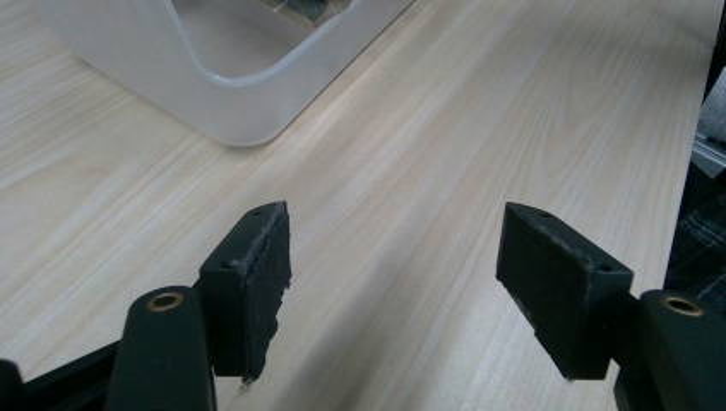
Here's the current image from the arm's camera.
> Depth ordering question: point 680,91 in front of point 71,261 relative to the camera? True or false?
False
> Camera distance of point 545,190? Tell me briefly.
The estimated depth of point 545,190 from the camera is 19.4 centimeters.
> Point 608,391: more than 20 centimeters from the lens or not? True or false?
False
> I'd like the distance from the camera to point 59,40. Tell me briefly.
The z-distance from the camera to point 59,40 is 20.0 centimeters.
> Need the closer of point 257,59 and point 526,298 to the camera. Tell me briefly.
Of point 257,59 and point 526,298, the lower depth value goes to point 526,298.
